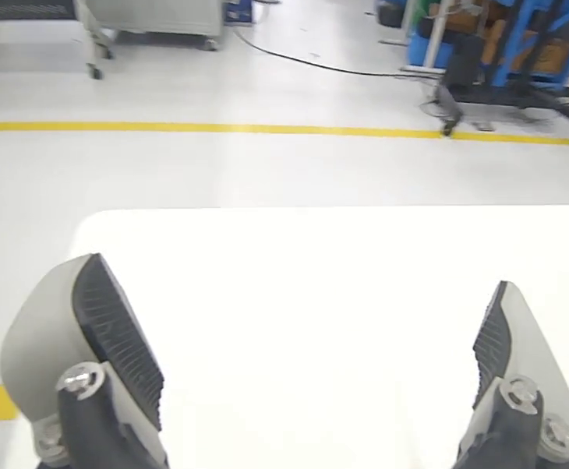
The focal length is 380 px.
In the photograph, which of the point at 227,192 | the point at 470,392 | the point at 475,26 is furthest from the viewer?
the point at 475,26

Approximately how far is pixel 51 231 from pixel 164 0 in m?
2.101

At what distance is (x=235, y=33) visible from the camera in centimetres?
332.4

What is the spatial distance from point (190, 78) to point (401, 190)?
1637 millimetres

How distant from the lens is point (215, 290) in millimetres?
389

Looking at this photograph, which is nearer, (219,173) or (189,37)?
(219,173)

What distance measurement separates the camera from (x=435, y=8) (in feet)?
9.437

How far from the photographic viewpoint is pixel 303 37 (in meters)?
3.427

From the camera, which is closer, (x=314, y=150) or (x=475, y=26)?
(x=314, y=150)

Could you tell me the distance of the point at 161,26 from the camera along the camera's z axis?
2900 mm

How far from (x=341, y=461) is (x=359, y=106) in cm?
248.1

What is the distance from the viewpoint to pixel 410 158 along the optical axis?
2043mm

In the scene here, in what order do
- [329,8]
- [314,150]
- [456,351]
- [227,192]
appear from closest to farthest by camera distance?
[456,351]
[227,192]
[314,150]
[329,8]

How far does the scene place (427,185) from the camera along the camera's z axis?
186.8 centimetres

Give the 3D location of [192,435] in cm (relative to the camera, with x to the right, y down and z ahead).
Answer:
(-7.3, 15.8, 28.5)

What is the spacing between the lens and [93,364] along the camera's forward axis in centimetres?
8.3

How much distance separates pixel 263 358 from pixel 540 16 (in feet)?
9.678

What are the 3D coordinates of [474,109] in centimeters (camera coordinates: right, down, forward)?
(132.2, -87.8, 256.1)

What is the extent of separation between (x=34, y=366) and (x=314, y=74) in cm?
300.1

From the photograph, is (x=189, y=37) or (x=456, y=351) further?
(x=189, y=37)

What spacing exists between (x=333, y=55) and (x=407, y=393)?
325.5cm

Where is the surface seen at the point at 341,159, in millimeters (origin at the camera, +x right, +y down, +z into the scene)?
(299, -395, 1993)

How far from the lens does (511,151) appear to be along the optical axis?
214.3 cm
